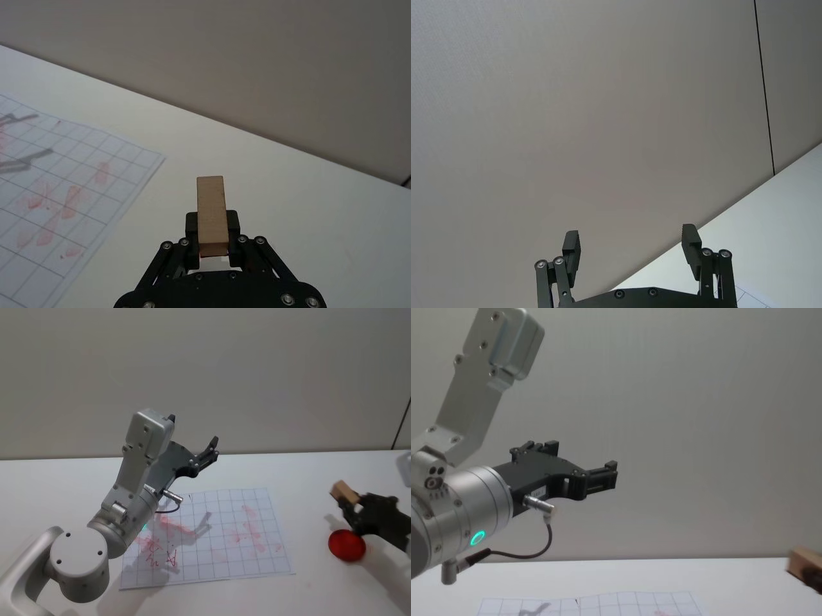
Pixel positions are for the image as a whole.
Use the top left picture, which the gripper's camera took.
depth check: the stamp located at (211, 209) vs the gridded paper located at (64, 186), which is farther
the gridded paper
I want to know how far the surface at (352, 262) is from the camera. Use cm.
around 26.7cm
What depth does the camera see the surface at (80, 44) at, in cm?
around 42.1cm
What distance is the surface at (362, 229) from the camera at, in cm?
around 29.1cm
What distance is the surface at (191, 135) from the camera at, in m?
around 0.364m
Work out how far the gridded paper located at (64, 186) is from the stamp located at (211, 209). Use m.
around 0.215m
